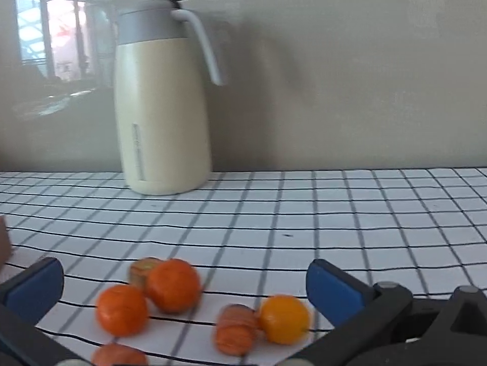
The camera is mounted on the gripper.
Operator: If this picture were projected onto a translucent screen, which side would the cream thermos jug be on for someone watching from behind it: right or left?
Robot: right
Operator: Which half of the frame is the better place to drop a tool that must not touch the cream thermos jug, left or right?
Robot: right
